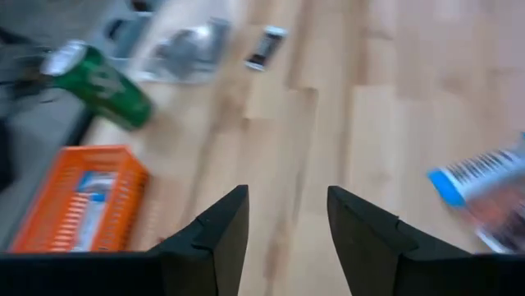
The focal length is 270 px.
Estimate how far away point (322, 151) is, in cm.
28.4
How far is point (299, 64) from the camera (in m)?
0.350
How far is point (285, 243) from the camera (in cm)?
25.3
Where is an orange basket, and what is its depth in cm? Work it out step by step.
Location: (52, 229)
Endpoints: (78, 147), (79, 235)
Span in pixels = √((79 − 78)² + (235 − 147)²) = 88 px
Actual span ≈ 10.5 cm
Distance = focal length × actual span / span in pixels = 270 × 10.5 / 88 = 32.2 cm
